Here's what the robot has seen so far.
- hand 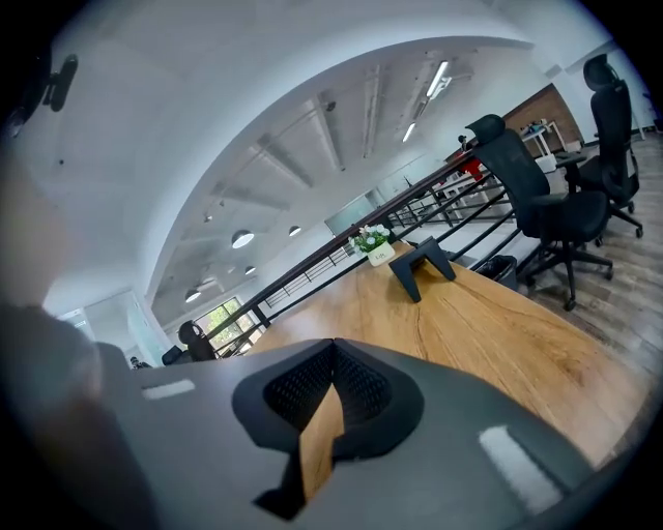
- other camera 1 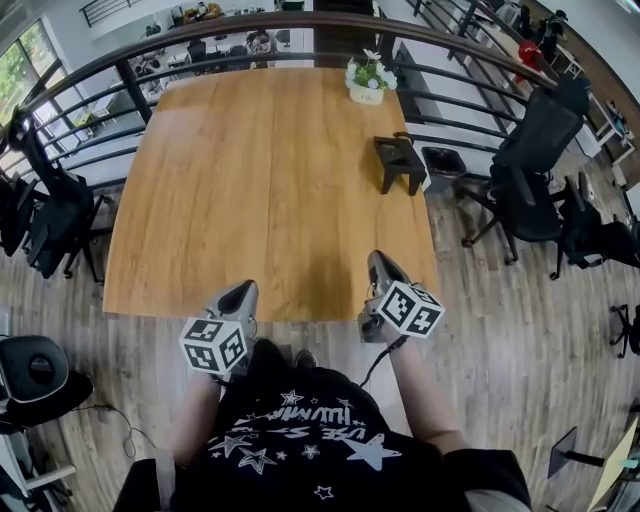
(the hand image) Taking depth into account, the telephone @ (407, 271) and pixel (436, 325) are 5.4 inches apart.
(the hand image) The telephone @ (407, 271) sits 13.2 inches from the camera.
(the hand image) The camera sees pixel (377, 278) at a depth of 23.9 inches.
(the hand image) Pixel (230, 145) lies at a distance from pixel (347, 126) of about 144.4 inches.
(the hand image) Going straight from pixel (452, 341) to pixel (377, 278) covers 16.8 inches.
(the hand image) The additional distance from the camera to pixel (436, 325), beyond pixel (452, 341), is 1.9 inches.
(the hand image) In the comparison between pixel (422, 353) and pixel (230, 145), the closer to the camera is pixel (422, 353).
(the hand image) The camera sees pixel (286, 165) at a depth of 145.7 inches.
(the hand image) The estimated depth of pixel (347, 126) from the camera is 128.7 inches.
